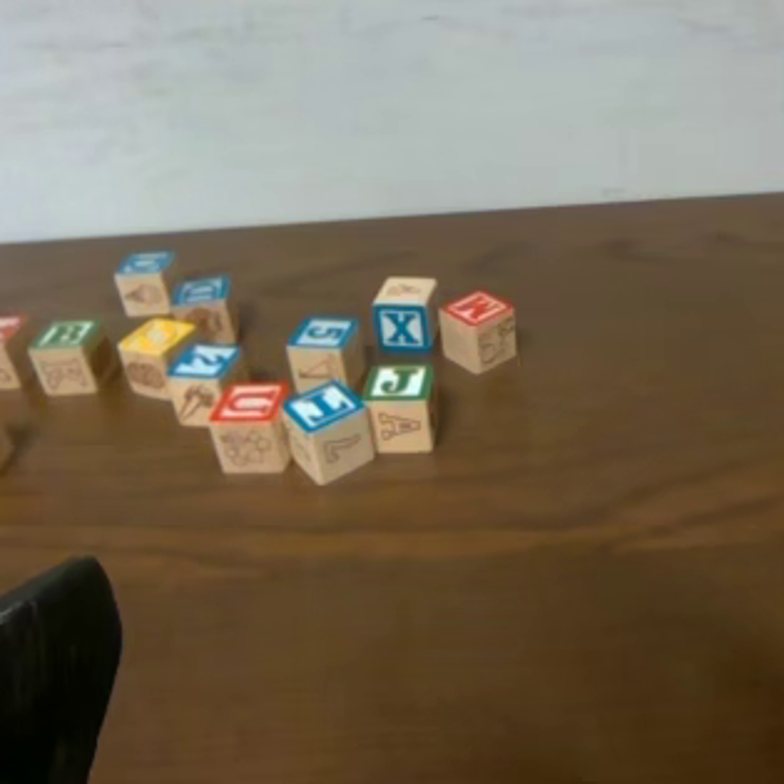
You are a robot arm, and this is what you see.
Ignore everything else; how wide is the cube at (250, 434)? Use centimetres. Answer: Somewhere near 3 centimetres.
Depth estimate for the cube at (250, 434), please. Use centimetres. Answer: The depth is 36 centimetres.
